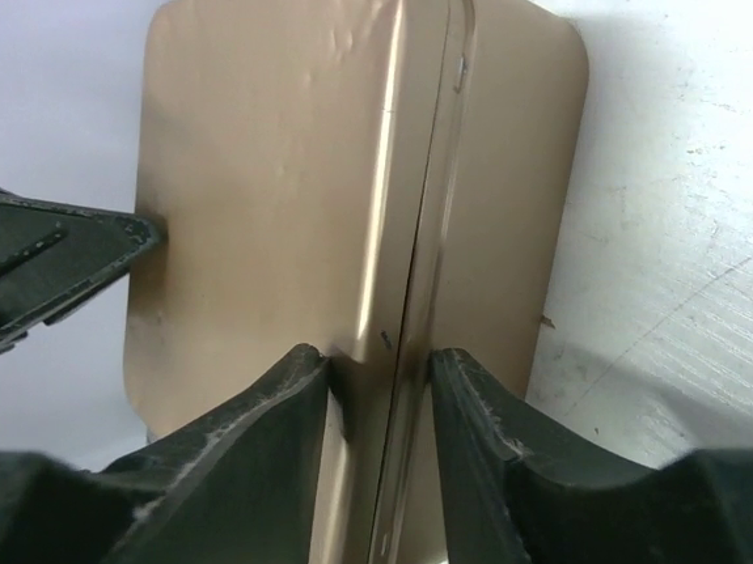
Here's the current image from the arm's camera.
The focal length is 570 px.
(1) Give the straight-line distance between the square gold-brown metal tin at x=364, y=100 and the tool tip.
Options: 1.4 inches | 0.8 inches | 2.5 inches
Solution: 2.5 inches
